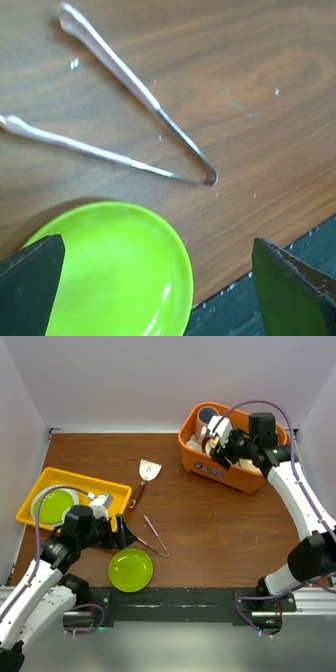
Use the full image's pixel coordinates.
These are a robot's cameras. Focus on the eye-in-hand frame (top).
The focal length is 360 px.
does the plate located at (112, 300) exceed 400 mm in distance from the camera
No
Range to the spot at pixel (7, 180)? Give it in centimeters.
24.2 cm
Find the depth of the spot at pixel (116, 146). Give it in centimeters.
28.3 cm
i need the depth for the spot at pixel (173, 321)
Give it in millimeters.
293 mm
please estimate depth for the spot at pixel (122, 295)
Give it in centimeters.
28.0 cm
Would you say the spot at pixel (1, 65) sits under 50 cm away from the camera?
Yes
